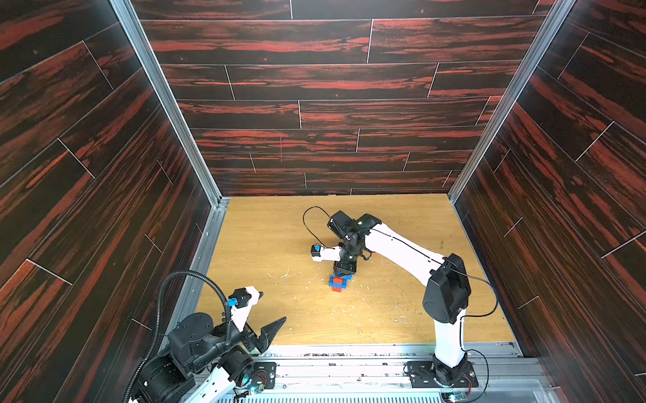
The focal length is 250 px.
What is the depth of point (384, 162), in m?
1.079
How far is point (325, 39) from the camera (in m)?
0.727
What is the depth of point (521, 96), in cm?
83.7
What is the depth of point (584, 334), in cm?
62.9
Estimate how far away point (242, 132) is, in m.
0.962
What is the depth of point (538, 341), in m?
0.769
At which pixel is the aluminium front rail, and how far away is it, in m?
(306, 373), 0.766 m
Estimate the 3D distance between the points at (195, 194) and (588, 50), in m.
1.351
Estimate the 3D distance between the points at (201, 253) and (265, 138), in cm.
56.7
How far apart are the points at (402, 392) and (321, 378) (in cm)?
24.3
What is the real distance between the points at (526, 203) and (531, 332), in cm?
41.8
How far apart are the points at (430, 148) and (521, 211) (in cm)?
41.0
